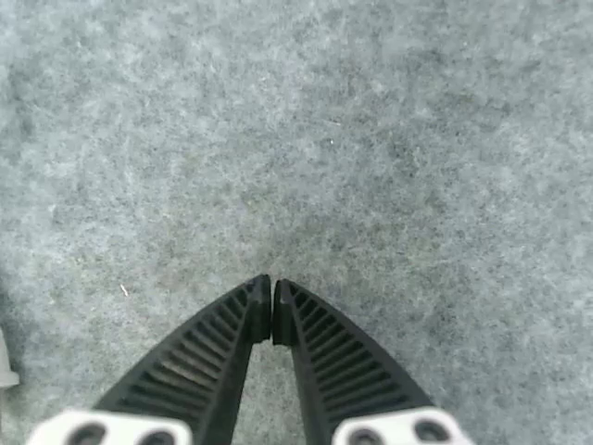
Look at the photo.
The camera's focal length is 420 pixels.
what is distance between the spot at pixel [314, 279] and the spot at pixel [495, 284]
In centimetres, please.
roughly 5.9 cm
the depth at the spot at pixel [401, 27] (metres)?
roughly 0.145 m
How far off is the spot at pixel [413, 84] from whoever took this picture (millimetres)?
roughly 143 mm
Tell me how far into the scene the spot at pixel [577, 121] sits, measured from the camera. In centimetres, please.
roughly 14.0 cm
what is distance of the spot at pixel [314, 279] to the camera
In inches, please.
roughly 5.4 in
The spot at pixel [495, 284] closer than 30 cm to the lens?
yes
